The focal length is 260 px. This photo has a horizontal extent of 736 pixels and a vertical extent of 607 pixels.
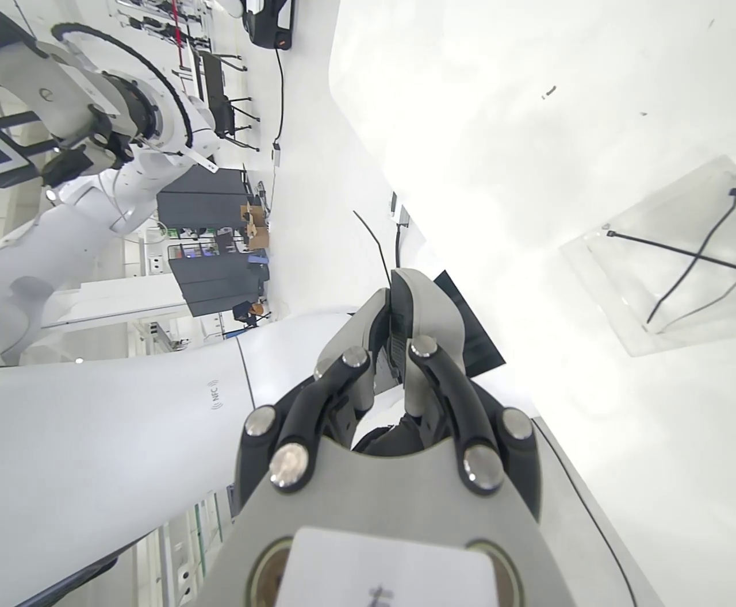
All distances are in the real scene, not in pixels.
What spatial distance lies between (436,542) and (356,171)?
1.945 meters

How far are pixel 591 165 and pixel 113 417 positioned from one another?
55.9cm

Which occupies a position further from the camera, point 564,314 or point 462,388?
point 564,314

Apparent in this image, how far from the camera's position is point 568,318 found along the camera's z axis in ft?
0.805

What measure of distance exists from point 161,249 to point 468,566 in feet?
21.320

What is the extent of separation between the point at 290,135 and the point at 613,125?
3.228 m

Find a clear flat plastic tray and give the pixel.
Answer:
(597, 269)

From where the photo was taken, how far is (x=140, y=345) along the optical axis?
192.11 inches

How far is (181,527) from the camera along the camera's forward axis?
147.35 inches

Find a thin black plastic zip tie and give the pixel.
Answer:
[382,254]

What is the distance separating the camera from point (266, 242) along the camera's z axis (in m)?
4.557

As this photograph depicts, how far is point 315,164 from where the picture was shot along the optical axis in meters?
2.368

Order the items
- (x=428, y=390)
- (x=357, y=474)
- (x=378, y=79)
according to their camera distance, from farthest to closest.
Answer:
(x=378, y=79) > (x=428, y=390) > (x=357, y=474)

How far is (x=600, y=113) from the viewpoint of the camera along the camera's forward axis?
203 mm

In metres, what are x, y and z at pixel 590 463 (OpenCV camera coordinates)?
(0.195, 0.175, 0.250)

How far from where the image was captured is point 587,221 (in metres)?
0.221

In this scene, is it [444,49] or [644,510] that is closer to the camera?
[644,510]

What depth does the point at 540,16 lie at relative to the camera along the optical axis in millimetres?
224

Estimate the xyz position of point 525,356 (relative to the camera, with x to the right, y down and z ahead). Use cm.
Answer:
(15.3, 8.1, 28.8)
